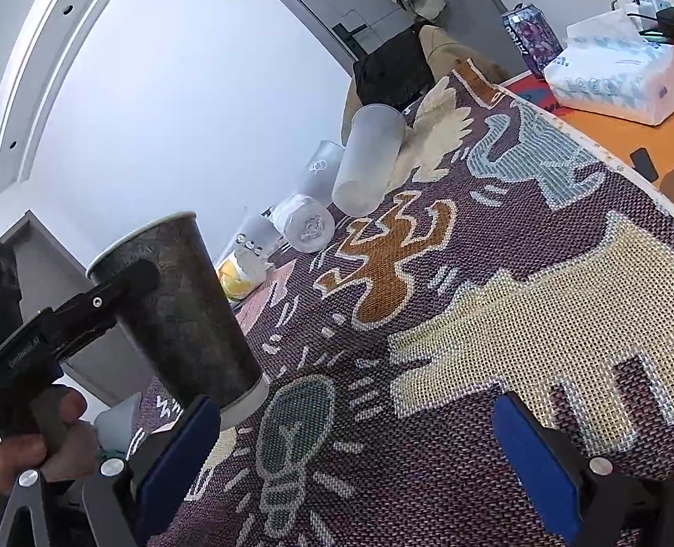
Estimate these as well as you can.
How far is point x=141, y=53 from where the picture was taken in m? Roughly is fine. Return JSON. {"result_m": 1.5}
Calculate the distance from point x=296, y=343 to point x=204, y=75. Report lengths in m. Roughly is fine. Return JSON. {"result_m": 1.9}
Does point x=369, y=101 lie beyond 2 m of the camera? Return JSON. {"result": false}
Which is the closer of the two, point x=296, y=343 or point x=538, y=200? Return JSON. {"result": "point x=538, y=200"}
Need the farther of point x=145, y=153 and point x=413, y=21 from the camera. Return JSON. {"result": "point x=145, y=153"}
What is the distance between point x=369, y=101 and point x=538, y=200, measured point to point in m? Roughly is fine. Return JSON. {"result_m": 0.9}
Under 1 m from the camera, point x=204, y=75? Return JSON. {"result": false}
